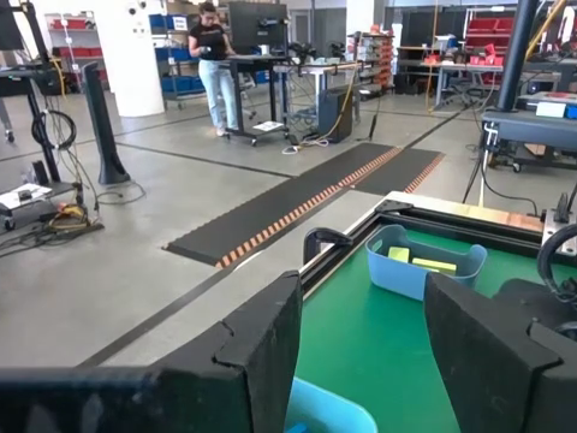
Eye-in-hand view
The spot at pixel (116, 96) closer than the spot at pixel (1, 153)?
(1) No (2) Yes
(1)
Judging from the image, how far is the spot at pixel (150, 332) from the spot at pixel (116, 96)?
(1) 8.55 metres (2) 15.01 metres (3) 4.87 metres
(3)
How far is the spot at pixel (7, 292) to the spot at pixel (1, 153)?
(1) 0.34 metres (2) 0.67 metres (3) 1.33 metres (4) 2.64 metres
(4)
